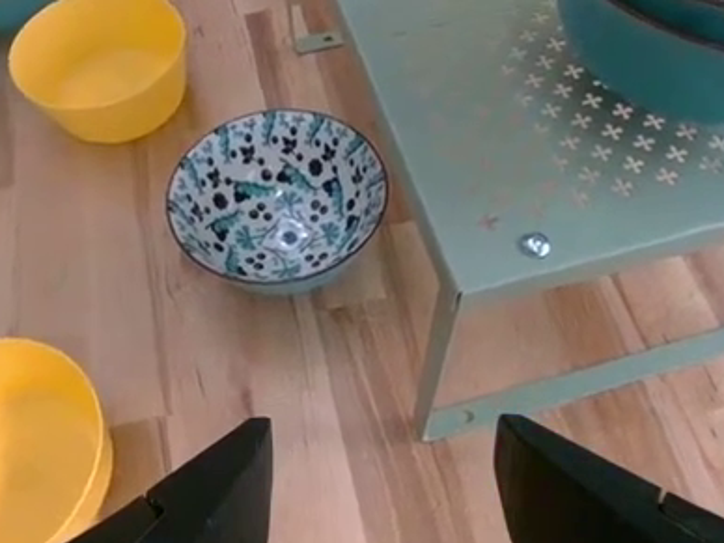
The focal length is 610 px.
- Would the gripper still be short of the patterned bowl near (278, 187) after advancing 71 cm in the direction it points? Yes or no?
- No.
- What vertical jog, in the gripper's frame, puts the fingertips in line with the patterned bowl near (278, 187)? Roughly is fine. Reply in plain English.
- 1 cm up in the wrist view.
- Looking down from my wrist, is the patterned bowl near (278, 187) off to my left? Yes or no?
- Yes.
